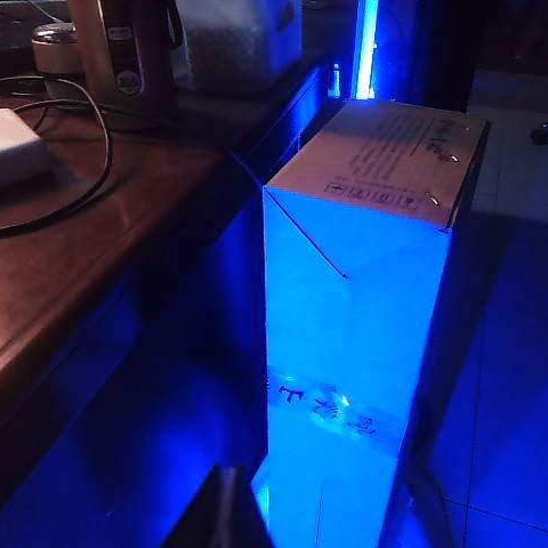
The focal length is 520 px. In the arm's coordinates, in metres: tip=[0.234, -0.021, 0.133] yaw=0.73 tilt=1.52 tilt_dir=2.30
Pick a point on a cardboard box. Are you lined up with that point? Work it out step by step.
Cardboard box: pixel (372, 297)
Where the gripper would land, going straight down: below the picture
Gap right in the picture ≈ 0.062 m
Gap up in the picture ≈ 0.204 m
Picture right, in the arm's axes = (cos(yaw), sin(yaw)) = (cos(0.73), sin(0.73)) = (0.745, 0.667)
Picture up, in the arm's axes = (-sin(yaw), cos(yaw)) = (-0.667, 0.745)
Move = gap right × picture right + gap up × picture up = 0.062 × (0.745, 0.667) + 0.204 × (-0.667, 0.745) = (-0.090, 0.193) m
New position = tip + move = (0.234, -0.021) + (-0.090, 0.193) = (0.144, 0.172) m
Distance to move = √((-0.090)² + 0.193²) = 0.213 m
Lined up (within 0.02 m)? 0.213 ≥ 0.02, so no
